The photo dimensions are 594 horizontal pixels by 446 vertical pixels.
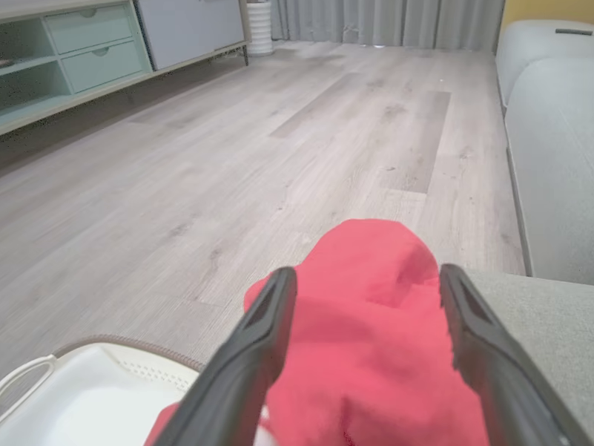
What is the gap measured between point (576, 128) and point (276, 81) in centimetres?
201.4

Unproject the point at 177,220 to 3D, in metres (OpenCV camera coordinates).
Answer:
(-0.344, -0.004, 1.145)

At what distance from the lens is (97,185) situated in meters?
1.38

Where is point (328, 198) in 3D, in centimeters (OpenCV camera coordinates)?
(10.1, -7.8, 116.8)

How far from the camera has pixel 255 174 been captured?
135.0 cm

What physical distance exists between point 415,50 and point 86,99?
8.545 ft

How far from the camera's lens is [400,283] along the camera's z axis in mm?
157

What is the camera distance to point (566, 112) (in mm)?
734

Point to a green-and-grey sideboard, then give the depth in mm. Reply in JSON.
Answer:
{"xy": [39, 60], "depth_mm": 1571}

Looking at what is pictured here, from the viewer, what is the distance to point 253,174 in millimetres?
1351

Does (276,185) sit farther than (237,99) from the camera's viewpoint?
No

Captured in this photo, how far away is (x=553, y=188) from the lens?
61.6 cm

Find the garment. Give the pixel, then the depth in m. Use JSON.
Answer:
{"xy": [365, 378], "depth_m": 0.111}

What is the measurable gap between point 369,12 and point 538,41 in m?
2.23

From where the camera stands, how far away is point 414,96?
2.02 meters

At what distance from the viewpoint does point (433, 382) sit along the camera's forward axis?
0.10 meters

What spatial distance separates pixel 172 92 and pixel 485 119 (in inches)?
70.05

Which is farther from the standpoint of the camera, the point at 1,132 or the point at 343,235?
the point at 1,132

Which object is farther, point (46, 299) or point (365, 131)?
point (365, 131)
